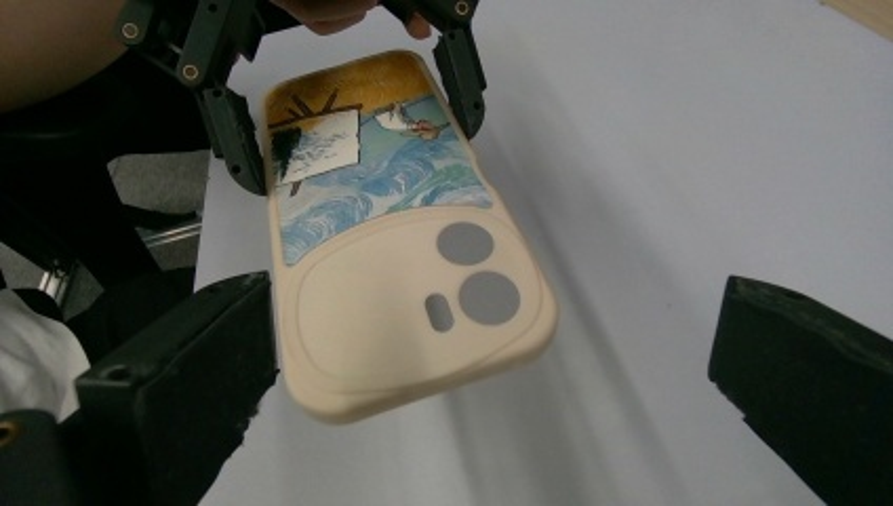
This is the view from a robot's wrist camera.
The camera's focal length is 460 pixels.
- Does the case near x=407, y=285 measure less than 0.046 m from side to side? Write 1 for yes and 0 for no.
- 0
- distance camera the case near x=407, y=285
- Roughly 14.0 cm from the viewpoint.
